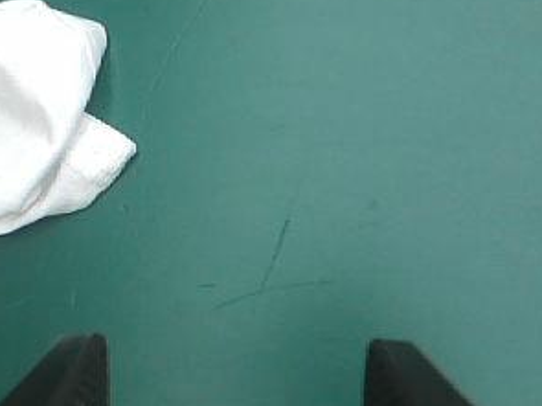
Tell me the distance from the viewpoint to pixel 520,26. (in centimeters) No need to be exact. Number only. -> 37
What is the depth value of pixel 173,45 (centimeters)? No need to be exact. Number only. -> 38
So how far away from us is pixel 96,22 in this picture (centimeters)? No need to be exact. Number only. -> 37
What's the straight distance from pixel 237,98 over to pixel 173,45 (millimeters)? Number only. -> 36
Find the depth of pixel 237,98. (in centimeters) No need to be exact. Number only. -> 37
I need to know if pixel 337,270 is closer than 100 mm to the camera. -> No
